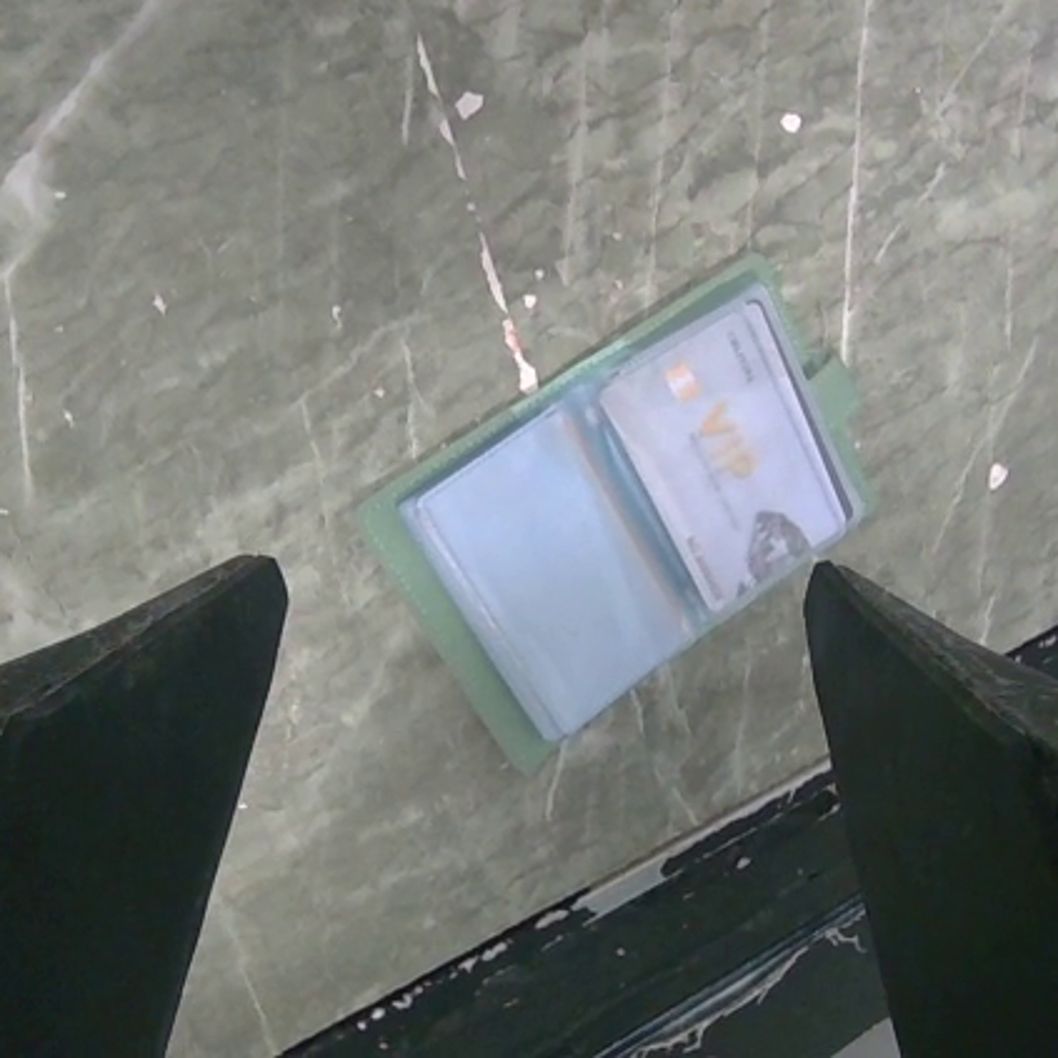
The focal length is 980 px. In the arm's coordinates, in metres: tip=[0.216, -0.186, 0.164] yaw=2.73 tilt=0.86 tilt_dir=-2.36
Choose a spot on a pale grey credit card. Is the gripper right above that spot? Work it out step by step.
Pale grey credit card: at (709, 418)
Going straight down, the gripper lands at: (387, 484)
Error right in the picture ≈ 0.102 m
Error up in the picture ≈ 0.019 m
Picture right, in the arm's axes = (cos(yaw), sin(yaw)) = (cos(2.73), sin(2.73)) = (-0.916, 0.400)
Picture up, in the arm's axes = (-sin(yaw), cos(yaw)) = (-0.400, -0.916)
Move = error right · picture right + error up · picture up = 0.102 · (-0.916, 0.400) + 0.019 · (-0.400, -0.916) = (-0.101, 0.023) m
Target = tip + move = (0.216, -0.186) + (-0.101, 0.023) = (0.115, -0.163) m
Length of the move = √((-0.101)² + 0.023²) = 0.104 m
Lined up (within 0.02 m)? 0.104 ≥ 0.02, so no
